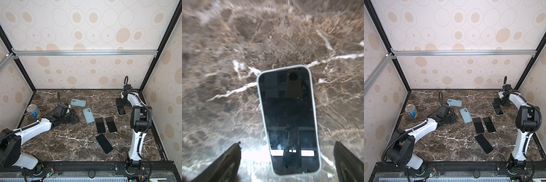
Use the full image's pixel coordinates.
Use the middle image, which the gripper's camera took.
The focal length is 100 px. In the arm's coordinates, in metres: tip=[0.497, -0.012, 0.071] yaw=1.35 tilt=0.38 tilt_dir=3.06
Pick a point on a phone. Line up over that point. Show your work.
Phone: at (288, 119)
Spot straight below the gripper: (288, 124)
Gap right in the picture ≈ 0.000 m
Gap up in the picture ≈ 0.007 m
Picture right, in the arm's axes = (cos(yaw), sin(yaw)) = (cos(1.35), sin(1.35)) = (0.219, 0.976)
Picture up, in the arm's axes = (-sin(yaw), cos(yaw)) = (-0.976, 0.219)
Move = gap right · picture right + gap up · picture up = 0.000 · (0.219, 0.976) + 0.007 · (-0.976, 0.219) = (-0.007, 0.002) m
Target = tip + move = (0.497, -0.012) + (-0.007, 0.002) = (0.490, -0.010) m
Distance to move = √((-0.007)² + 0.002²) = 0.007 m
Lined up already (within 0.02 m)? 0.007 < 0.02, so yes
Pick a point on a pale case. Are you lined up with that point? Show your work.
Pale case: at (314, 110)
Spot straight below the gripper: (288, 124)
Gap right in the picture ≈ 0.036 m
Gap up in the picture ≈ 0.020 m
Picture right, in the arm's axes = (cos(yaw), sin(yaw)) = (cos(1.35), sin(1.35)) = (0.219, 0.976)
Picture up, in the arm's axes = (-sin(yaw), cos(yaw)) = (-0.976, 0.219)
Move = gap right · picture right + gap up · picture up = 0.036 · (0.219, 0.976) + 0.020 · (-0.976, 0.219) = (-0.012, 0.040) m
Target = tip + move = (0.497, -0.012) + (-0.012, 0.040) = (0.485, 0.028) m
Distance to move = √((-0.012)² + 0.040²) = 0.042 m
Lined up (within 0.02 m)? 0.042 ≥ 0.02, so no
